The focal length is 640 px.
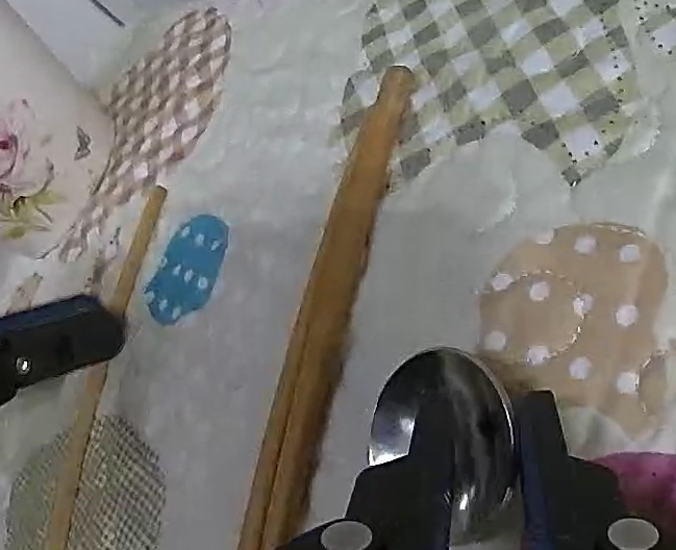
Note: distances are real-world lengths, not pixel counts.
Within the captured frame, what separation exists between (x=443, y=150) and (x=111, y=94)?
256 mm

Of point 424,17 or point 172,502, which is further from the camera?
point 424,17

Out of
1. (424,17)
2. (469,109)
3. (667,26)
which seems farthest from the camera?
(424,17)

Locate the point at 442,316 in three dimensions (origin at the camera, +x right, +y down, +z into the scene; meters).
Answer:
(0.024, 0.010, 0.148)

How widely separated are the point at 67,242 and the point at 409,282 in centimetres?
20.8

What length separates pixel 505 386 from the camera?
0.13 meters

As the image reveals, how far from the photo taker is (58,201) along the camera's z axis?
29.6 cm

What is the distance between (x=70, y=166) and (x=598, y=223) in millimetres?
253

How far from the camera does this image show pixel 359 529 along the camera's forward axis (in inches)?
3.25

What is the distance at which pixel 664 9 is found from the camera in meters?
0.14

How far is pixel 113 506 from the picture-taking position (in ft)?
0.64

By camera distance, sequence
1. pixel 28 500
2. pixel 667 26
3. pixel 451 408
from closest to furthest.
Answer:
pixel 451 408 < pixel 667 26 < pixel 28 500

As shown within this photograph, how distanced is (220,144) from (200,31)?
0.10 metres

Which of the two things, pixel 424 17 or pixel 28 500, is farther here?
pixel 28 500

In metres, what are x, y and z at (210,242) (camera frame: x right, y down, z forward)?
(-0.044, -0.011, 0.219)

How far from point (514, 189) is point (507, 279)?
0.02 metres

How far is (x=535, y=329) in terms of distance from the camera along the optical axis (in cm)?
13.2

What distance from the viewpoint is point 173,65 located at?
0.31 meters

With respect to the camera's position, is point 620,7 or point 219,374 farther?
point 219,374

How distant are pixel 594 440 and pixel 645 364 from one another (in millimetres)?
18

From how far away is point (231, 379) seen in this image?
0.602 feet

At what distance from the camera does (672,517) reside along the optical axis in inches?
3.87

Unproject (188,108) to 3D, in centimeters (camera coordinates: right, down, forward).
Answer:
(-6.9, -7.2, 27.5)
